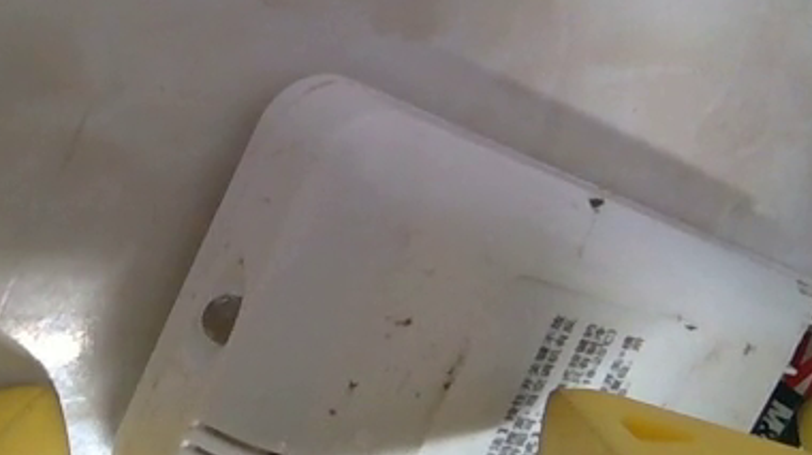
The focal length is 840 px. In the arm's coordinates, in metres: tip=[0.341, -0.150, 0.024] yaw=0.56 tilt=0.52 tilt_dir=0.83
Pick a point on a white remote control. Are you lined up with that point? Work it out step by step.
White remote control: at (417, 306)
Going straight down, the gripper lands at: (300, 426)
Error right in the picture ≈ 0.011 m
Error up in the picture ≈ 0.016 m
Picture right, in the arm's axes = (cos(yaw), sin(yaw)) = (cos(0.56), sin(0.56)) = (0.847, 0.531)
Picture up, in the arm's axes = (-sin(yaw), cos(yaw)) = (-0.531, 0.847)
Move = error right × picture right + error up × picture up = 0.011 × (0.847, 0.531) + 0.016 × (-0.531, 0.847) = (0.001, 0.019) m
Target = tip + move = (0.341, -0.150) + (0.001, 0.019) = (0.342, -0.131) m
Distance to move = √(0.001² + 0.019²) = 0.019 m
Lined up (within 0.02 m)? 0.019 < 0.02, so yes
